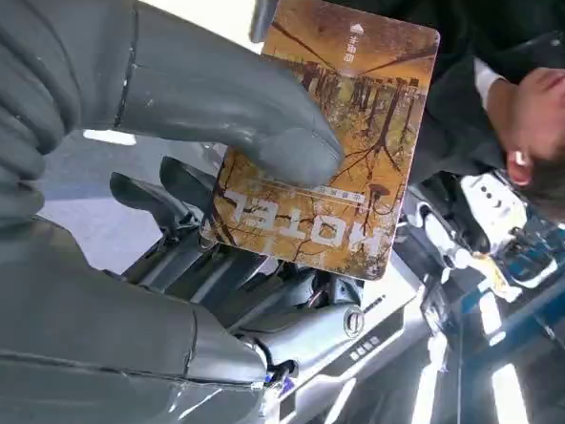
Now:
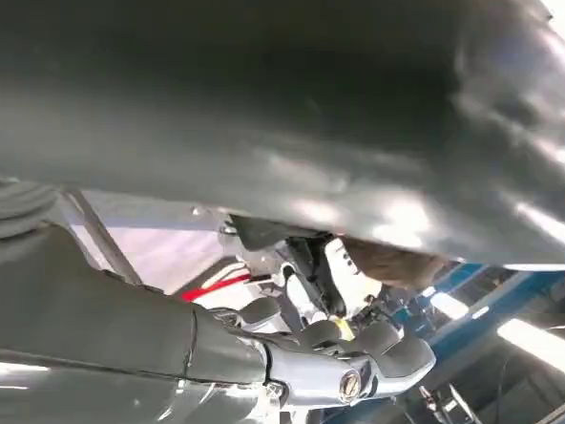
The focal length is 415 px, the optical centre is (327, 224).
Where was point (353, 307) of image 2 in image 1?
[497, 241]
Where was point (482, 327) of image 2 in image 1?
out of view
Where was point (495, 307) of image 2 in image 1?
out of view
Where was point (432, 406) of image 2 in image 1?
out of view
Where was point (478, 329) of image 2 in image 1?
out of view
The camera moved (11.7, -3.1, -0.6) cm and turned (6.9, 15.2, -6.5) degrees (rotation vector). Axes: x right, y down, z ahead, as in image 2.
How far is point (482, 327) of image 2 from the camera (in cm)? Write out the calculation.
Same point in image 1: out of view, so can't triangulate
Depth by eye ~ 408.8 cm
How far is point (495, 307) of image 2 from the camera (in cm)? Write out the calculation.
Same point in image 1: out of view, so can't triangulate
Depth by eye ~ 408.1 cm
